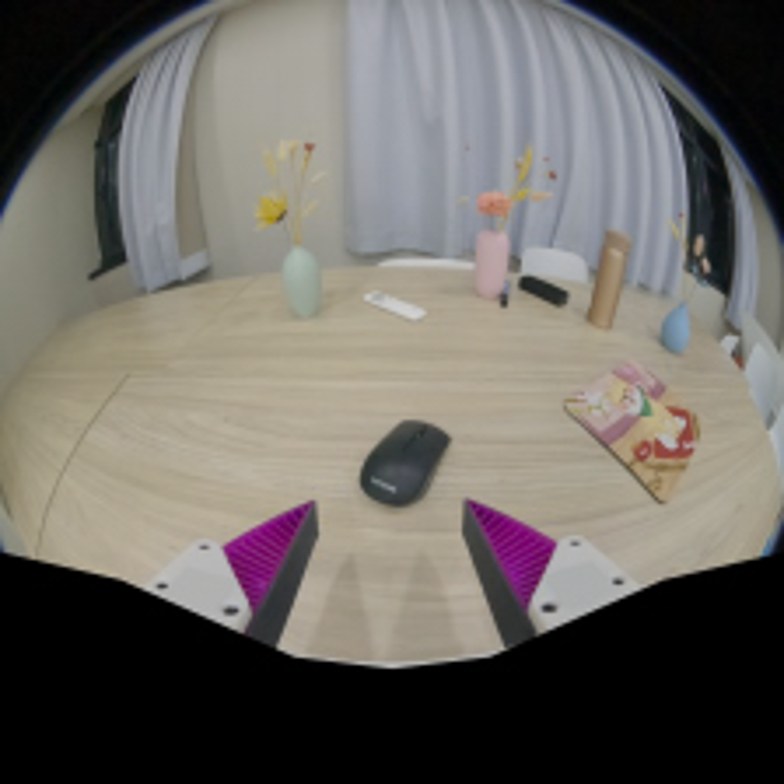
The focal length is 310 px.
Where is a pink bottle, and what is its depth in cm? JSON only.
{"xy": [491, 274], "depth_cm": 57.4}
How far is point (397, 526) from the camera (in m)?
0.247
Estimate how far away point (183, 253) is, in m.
0.926
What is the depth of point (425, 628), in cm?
17.5
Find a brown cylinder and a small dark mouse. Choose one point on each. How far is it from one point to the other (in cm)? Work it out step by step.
Brown cylinder: at (607, 285), depth ≈ 47.5 cm
Small dark mouse: at (397, 470), depth ≈ 25.7 cm
Gap in the image plane ≈ 51.2 cm
Depth gap = 47.5 - 25.7 = 21.8 cm
Straight-line distance = sqrt(gap in the image plane^2 + depth gap^2) = sqrt(51.2^2 + 21.8^2) = 55.6 cm
